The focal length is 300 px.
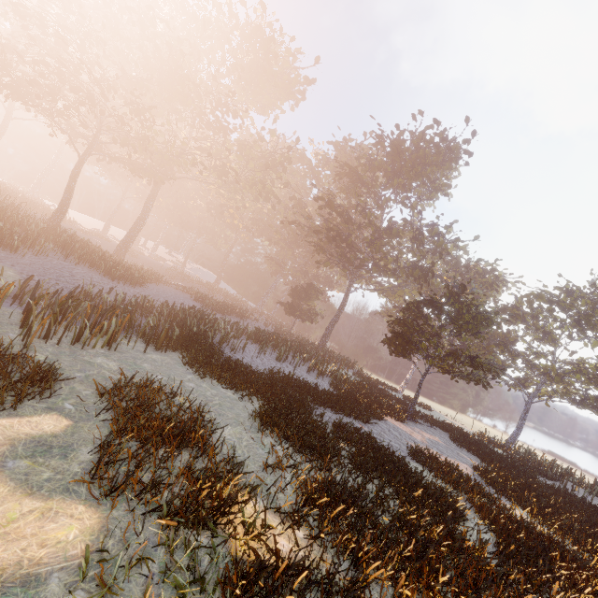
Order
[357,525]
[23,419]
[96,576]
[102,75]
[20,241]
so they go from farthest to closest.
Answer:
[102,75] > [20,241] > [357,525] > [23,419] > [96,576]

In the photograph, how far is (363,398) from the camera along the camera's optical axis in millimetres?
16906

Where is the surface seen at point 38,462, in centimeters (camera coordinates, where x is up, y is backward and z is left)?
(-223, -406, 353)

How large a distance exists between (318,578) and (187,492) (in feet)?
7.24

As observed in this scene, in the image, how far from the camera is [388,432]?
13.4 metres

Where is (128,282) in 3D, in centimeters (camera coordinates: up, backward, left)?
(139, -2542, 1450)

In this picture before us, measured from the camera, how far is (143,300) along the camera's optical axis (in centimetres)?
1717

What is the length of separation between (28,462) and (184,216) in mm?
59665

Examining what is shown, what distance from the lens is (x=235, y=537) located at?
3947 millimetres

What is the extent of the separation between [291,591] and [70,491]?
304 centimetres

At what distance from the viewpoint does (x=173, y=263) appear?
6912 centimetres

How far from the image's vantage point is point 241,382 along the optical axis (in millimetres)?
11203

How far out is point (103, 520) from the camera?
3.64 metres

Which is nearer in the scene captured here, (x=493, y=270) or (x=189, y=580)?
(x=189, y=580)

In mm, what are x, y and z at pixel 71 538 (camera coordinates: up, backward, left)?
(-2633, -3285, 2500)

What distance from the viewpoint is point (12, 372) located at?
5516mm

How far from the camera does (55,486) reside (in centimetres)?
382

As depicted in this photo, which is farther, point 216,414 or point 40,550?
point 216,414

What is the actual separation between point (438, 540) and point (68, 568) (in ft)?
20.8

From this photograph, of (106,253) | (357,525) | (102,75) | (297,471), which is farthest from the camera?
(106,253)

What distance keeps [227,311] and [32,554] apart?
31.1m

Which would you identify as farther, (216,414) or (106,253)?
(106,253)

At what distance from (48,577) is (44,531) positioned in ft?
1.82
